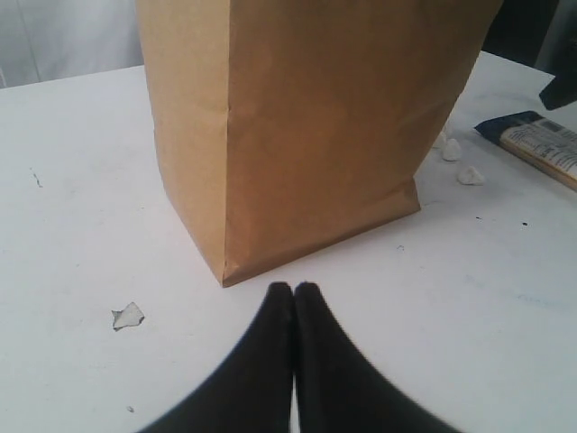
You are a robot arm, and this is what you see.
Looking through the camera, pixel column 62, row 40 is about twenty-seven inches away.
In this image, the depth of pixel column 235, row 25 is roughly eight inches.
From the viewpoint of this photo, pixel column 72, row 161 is nineteen inches away.
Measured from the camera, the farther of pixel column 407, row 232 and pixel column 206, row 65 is pixel column 407, row 232.
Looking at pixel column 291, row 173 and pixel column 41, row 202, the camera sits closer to pixel column 291, row 173.
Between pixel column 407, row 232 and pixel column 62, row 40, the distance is twenty-three inches.
